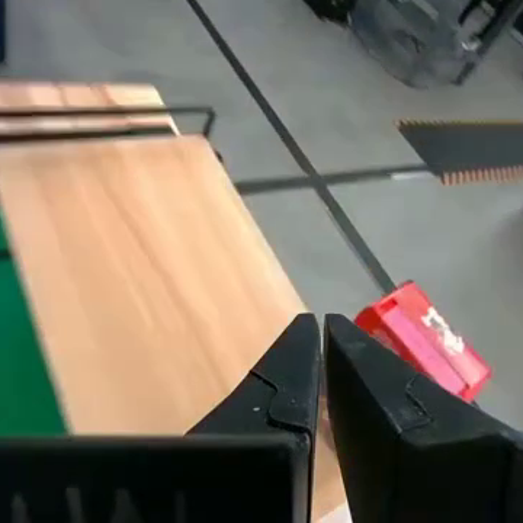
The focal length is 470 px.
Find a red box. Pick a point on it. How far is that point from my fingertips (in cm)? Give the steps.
Where the fingertips would meet: pixel (330, 339), depth ≈ 10.9 cm
Red box: pixel (401, 320), depth ≈ 26.1 cm
Ahead = object depth - fingertip depth = 26.1 - 10.9 = 15.2 cm
Right of the fingertips ≈ 5.4 cm
Down from the fingertips ≈ 1.6 cm
Total distance = √(ahead² + right² + down²) = √(15.2² + 5.4² + 1.6²) = 16.2 cm
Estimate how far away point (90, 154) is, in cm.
40.7
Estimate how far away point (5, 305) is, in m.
0.45
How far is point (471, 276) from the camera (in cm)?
213.3
